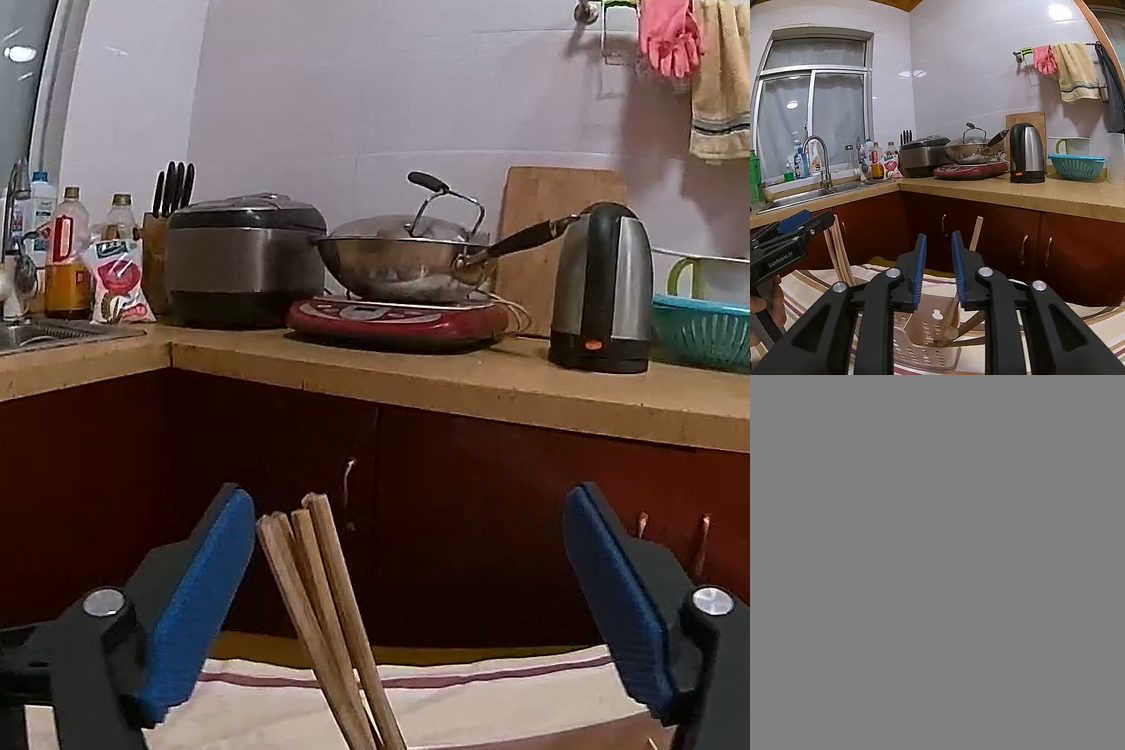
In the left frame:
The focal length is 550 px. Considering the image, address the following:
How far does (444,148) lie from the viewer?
3.677ft

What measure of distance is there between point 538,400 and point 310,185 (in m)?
0.94

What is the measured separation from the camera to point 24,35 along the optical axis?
3.295ft

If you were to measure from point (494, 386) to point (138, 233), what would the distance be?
854 millimetres

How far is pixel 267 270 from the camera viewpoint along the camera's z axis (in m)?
0.90

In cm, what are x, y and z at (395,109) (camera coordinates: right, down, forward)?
(4.0, -61.5, 115.6)

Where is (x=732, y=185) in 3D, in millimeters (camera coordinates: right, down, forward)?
(706, -374, 862)

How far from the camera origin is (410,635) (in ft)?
2.20

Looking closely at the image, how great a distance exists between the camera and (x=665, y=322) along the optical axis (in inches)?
30.56

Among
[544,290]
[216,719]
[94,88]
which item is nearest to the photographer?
[216,719]

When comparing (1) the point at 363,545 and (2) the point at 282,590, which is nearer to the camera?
(2) the point at 282,590

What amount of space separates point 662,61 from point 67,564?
1.27 metres

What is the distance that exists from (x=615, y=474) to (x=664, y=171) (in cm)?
72.1

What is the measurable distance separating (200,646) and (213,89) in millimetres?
1626

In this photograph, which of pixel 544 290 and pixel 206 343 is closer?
pixel 206 343

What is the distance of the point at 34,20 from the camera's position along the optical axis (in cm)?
101.1

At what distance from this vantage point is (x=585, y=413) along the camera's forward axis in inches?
21.01

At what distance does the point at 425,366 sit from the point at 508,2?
3.029 feet

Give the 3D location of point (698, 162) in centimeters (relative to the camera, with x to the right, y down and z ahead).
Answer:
(64.1, -42.3, 88.7)

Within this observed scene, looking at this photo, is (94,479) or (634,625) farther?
(94,479)

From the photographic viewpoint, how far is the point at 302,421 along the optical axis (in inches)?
27.84

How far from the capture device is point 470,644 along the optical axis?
0.63m

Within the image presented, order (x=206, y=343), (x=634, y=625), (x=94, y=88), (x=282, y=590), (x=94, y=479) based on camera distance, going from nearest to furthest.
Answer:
(x=634, y=625), (x=282, y=590), (x=94, y=479), (x=206, y=343), (x=94, y=88)
